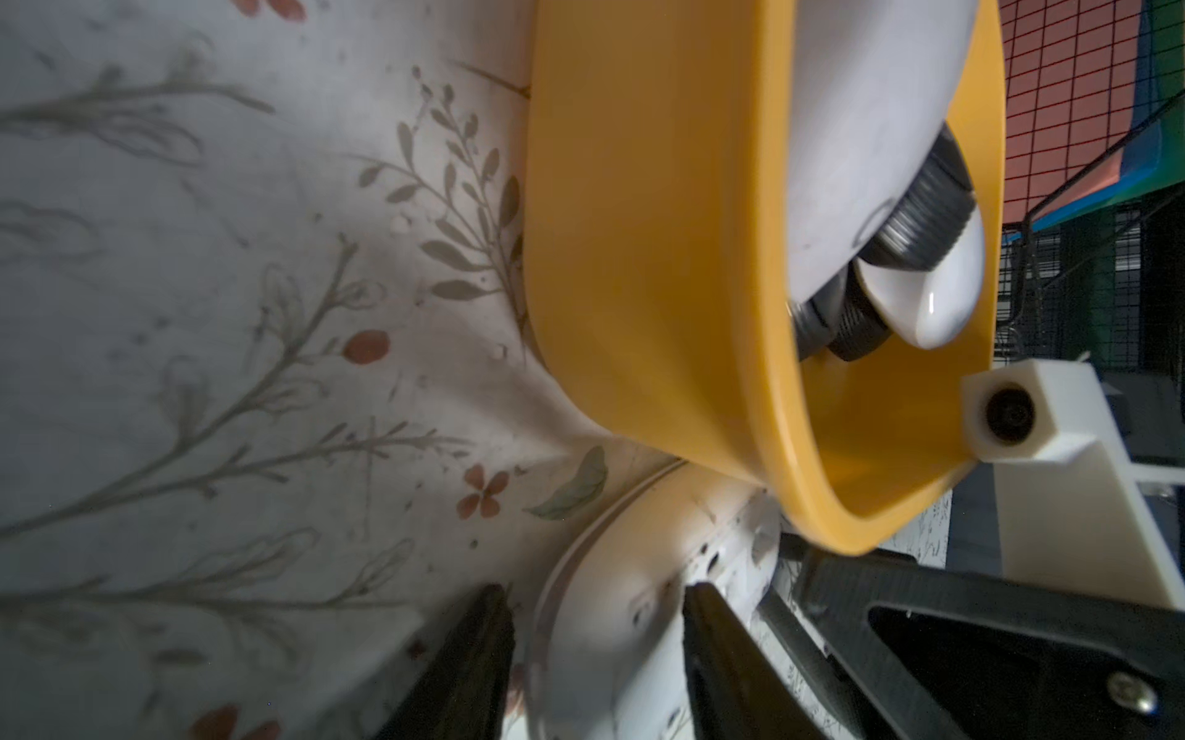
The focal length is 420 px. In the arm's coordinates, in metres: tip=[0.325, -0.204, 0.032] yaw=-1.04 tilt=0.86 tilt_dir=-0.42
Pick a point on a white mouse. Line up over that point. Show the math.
White mouse: pixel (935, 307)
Where the gripper would land: (591, 604)
Gap right in the image: about 0.134 m
Gap up in the image: about 0.071 m
Image right, in the arm's axes = (cos(yaw), sin(yaw)) = (cos(-1.04), sin(-1.04)) = (0.506, -0.862)
Image up, in the arm's axes = (-sin(yaw), cos(yaw)) = (0.862, 0.506)
Move = gap right * image right + gap up * image up = 0.134 * (0.506, -0.862) + 0.071 * (0.862, 0.506) = (0.129, -0.080) m
Target = tip + move = (0.325, -0.204) + (0.129, -0.080) = (0.454, -0.284) m
Length of the move = sqrt(0.129^2 + (-0.080)^2) = 0.152 m
Lined up before moving (within 0.02 m)? 0.152 >= 0.02, so no
